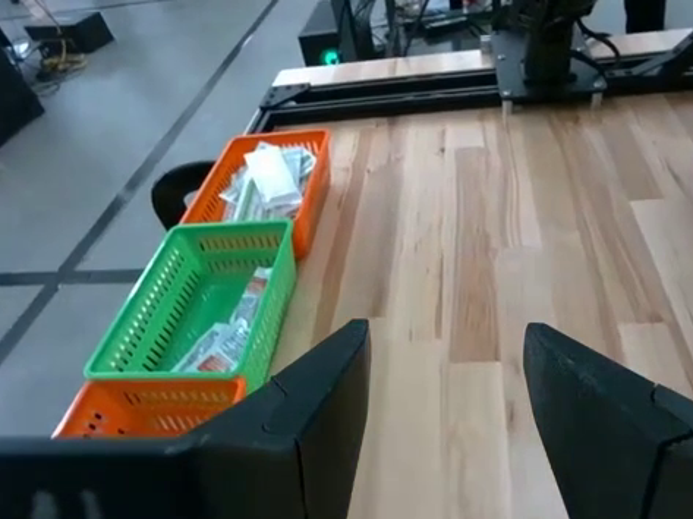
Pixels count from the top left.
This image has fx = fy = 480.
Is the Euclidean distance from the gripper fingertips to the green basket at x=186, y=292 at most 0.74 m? Yep
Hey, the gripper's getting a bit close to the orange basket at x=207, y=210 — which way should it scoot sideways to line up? Left
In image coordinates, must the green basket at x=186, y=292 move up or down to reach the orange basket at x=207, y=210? Up
